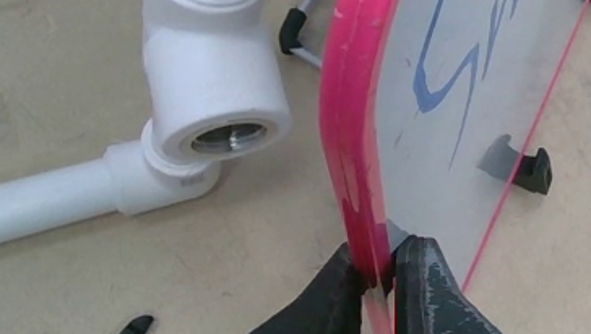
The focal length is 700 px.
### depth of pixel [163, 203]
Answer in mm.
Depth: 345 millimetres.

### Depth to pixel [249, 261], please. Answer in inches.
Roughly 13.9 inches.

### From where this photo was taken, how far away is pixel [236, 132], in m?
Approximately 0.286 metres.

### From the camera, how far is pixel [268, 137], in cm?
About 28.1 centimetres from the camera.

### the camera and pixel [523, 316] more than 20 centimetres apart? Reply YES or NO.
YES

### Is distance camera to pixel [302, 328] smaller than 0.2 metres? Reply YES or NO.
YES

